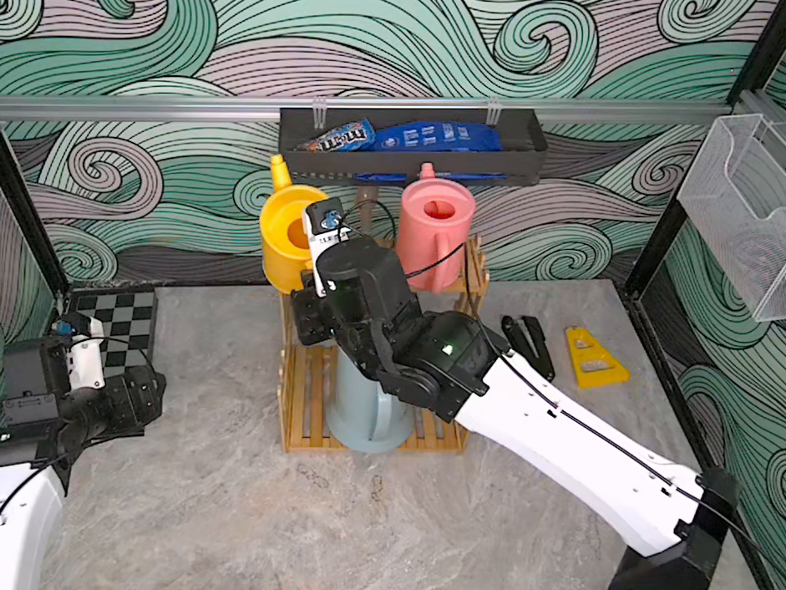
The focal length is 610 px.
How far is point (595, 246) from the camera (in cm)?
121.2
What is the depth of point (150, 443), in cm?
100.2
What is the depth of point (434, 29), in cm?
89.5
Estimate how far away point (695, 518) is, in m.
0.44
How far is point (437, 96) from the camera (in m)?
0.97
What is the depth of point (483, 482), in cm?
95.5
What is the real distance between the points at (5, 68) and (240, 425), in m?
0.67
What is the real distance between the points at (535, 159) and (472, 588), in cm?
62.9
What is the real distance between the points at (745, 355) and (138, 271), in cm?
110.9
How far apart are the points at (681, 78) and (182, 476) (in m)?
1.00
